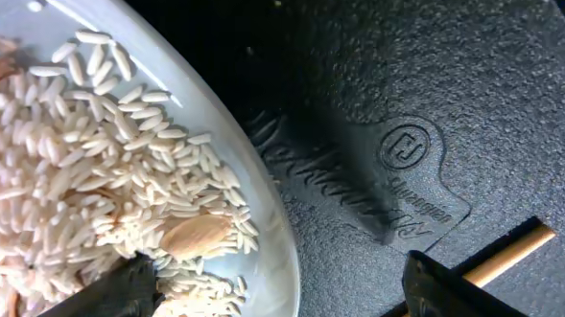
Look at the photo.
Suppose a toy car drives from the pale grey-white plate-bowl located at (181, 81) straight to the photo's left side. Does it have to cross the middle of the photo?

no

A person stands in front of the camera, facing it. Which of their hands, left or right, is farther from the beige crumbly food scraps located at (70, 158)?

left

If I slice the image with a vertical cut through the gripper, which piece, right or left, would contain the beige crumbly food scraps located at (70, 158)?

left

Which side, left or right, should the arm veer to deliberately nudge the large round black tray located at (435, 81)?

right

